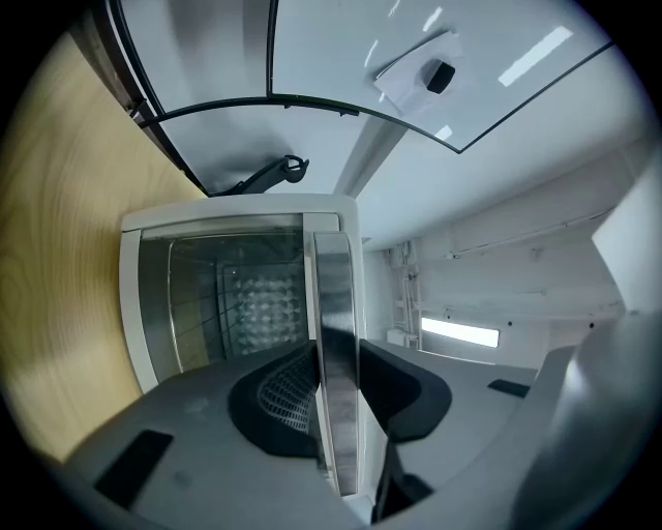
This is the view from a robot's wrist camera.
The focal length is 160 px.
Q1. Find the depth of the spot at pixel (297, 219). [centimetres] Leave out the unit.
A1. 13.2

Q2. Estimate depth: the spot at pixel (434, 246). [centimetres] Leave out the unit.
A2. 220.0

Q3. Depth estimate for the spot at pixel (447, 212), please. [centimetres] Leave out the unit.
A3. 153.7

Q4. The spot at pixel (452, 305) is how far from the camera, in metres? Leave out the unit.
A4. 2.079

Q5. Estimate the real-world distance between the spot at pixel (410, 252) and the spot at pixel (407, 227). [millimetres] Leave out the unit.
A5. 836

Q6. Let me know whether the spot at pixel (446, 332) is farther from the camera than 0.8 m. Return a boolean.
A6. True

